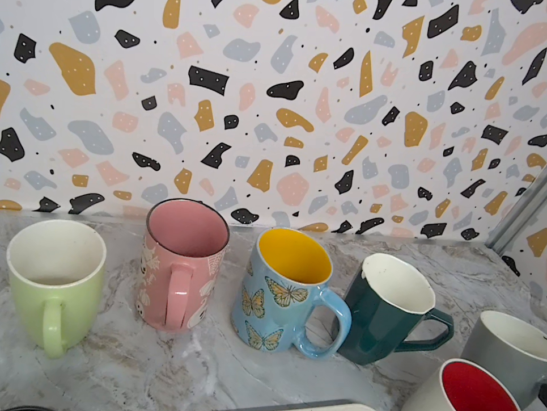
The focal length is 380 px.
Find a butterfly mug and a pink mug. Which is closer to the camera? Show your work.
Butterfly mug: pixel (285, 285), depth ≈ 38.0 cm
Pink mug: pixel (186, 237), depth ≈ 43.2 cm
Comparison: 38.0 < 43.2
Closer: butterfly mug
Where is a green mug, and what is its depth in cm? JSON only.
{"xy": [58, 251], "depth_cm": 38.1}
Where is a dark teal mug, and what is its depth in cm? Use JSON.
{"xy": [398, 282], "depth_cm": 45.6}
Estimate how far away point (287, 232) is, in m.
0.435
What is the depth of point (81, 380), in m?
0.372
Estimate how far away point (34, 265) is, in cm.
36.5
